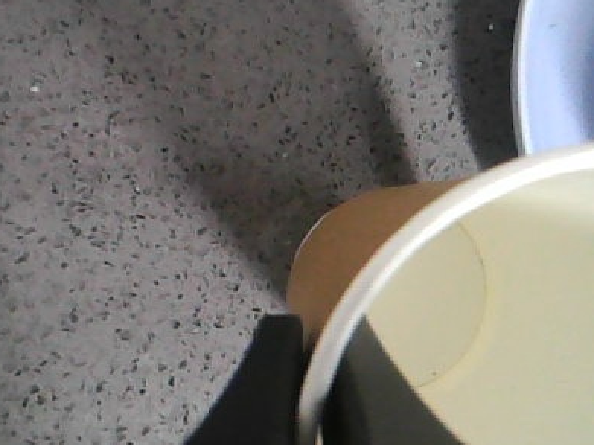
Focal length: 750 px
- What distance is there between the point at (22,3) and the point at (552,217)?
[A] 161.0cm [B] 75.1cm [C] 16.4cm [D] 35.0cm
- C
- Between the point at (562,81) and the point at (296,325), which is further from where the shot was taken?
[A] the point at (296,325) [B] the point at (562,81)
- B
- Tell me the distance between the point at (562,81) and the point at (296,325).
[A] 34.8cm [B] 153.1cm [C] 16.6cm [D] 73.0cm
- C
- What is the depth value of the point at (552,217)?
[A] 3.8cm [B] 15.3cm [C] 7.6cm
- B
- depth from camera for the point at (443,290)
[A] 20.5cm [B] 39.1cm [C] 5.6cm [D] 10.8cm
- A
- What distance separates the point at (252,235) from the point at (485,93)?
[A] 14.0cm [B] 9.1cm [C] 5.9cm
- B
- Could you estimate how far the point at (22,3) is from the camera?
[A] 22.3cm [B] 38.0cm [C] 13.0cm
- A
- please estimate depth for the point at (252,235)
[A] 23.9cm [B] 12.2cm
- A
